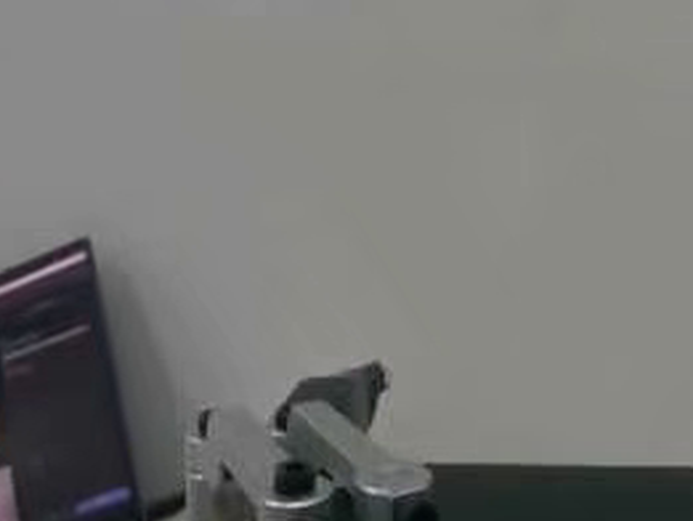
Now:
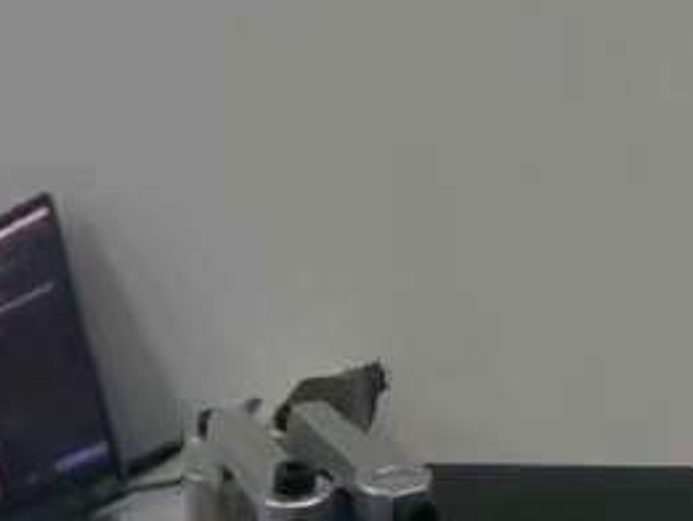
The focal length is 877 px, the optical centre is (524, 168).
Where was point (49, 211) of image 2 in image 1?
[87, 255]
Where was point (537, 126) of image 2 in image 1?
[571, 210]
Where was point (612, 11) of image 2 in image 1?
[652, 105]
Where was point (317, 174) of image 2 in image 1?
[352, 238]
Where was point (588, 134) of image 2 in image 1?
[620, 221]
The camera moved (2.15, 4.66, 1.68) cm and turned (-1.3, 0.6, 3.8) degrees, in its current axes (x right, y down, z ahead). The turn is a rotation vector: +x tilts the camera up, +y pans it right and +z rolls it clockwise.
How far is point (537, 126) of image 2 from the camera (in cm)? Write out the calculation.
Same point in image 1: (571, 210)
Lens distortion: small
Corrected for the turn = (571, 210) rotated by (1.3, -0.6, -3.8) degrees = (564, 187)
Parallax in y = 187 − 126 = 61 px
Pixels from centre = 187 − 168 = 19 px
Depth = (focal length × move down − pixels from centre × move ahead) / parallax = (877 × 4.66 − 19 × 1.68) / 61 = (4086.82 − 31.92) / 61 = 4054.9 / 61 = 66.5 cm
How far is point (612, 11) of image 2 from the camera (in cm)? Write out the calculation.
Same point in image 1: (652, 105)
Lens distortion: small
Corrected for the turn = (652, 105) rotated by (1.3, -0.6, -3.8) degrees = (638, 77)
Parallax in y = 77 − 11 = 66 px
Pixels from centre = 77 − 168 = -91 px
Depth = (focal length × move down − pixels from centre × move ahead) / parallax = (877 × 4.66 − (-91) × 1.68) / 66 = (4086.82 − (-152.88)) / 66 = 4239.7 / 66 = 64.2 cm
